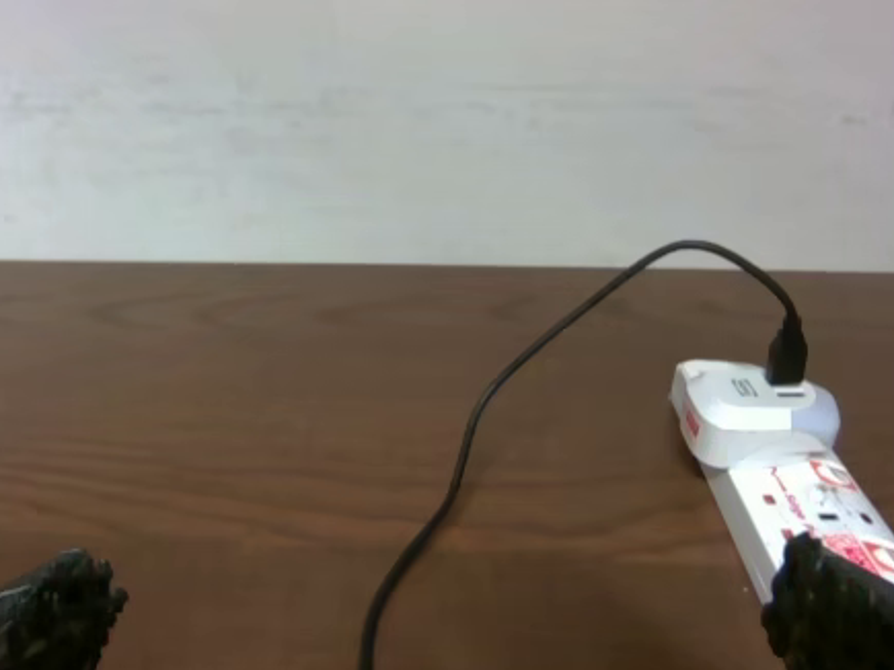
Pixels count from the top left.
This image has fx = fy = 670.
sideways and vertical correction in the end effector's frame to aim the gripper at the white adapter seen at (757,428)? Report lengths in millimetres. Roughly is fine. 158 millimeters right and 89 millimeters down
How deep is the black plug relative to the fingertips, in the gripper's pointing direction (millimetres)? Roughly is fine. about 227 millimeters
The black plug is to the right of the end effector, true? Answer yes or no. yes
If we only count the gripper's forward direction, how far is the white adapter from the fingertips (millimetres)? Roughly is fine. about 208 millimeters
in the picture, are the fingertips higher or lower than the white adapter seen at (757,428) lower
